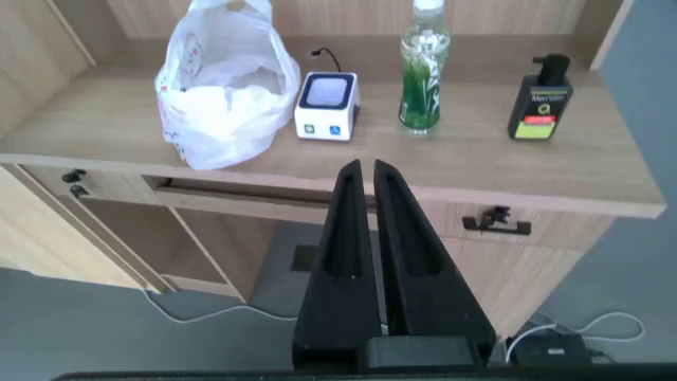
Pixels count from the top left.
Prompt: How far is the bag located at (229,75) from me, looking through this camera? Tell me briefly.
Response: The range from the camera to the bag located at (229,75) is 75.8 cm.

Prompt: How far is the small dark bottle located at (546,90) from me, looking through this camera? Tell me briefly.
Response: The range from the camera to the small dark bottle located at (546,90) is 51.5 cm.

Prompt: Tell me the actual length of the small dark bottle located at (546,90). Tell me briefly.
Response: The length of the small dark bottle located at (546,90) is about 13.9 cm.

Prompt: Before I pick it up, is the small dark bottle located at (546,90) wider than 10 cm? Answer yes or no.
Response: no

